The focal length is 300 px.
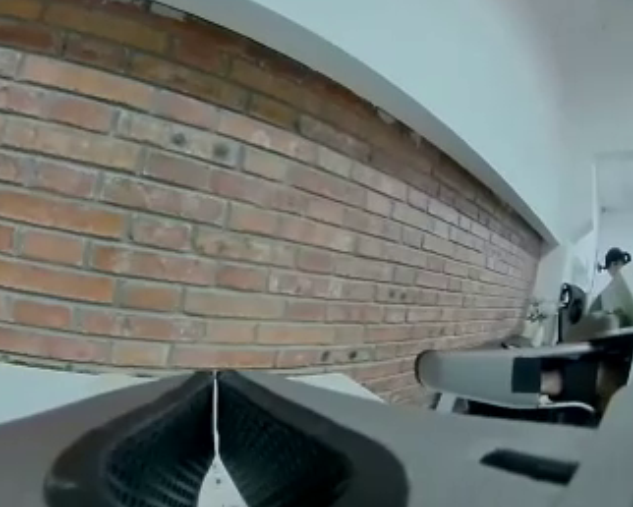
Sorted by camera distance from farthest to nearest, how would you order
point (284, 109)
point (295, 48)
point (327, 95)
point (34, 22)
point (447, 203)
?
point (447, 203) > point (327, 95) > point (284, 109) > point (295, 48) > point (34, 22)

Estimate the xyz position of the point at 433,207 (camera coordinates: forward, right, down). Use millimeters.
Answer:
(1022, 393, -147)

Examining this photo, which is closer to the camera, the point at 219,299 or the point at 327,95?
the point at 219,299

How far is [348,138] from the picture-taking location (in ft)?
2.40

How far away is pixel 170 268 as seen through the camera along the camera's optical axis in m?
0.49

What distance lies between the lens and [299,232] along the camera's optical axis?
66.7 cm

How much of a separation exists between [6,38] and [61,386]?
612 mm

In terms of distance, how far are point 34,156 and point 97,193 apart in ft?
0.41

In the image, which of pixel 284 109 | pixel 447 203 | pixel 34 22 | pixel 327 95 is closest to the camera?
pixel 34 22

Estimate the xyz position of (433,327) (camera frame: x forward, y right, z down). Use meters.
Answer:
(1.138, 0.438, 0.269)

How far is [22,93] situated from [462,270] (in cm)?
145.2

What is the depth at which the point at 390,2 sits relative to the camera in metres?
0.60

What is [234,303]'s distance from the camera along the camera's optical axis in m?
0.59

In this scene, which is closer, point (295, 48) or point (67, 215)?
point (67, 215)

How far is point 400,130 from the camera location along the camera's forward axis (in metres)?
0.86

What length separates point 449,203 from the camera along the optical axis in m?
1.09

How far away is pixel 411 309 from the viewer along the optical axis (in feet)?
3.32

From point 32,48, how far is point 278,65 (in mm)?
489

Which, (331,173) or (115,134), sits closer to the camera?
(115,134)

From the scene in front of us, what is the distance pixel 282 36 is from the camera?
0.47 metres

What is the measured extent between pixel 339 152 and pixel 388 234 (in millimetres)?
285

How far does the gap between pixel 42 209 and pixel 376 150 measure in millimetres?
785

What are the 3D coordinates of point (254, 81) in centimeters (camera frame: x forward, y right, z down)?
(54.4, -10.8, -35.3)
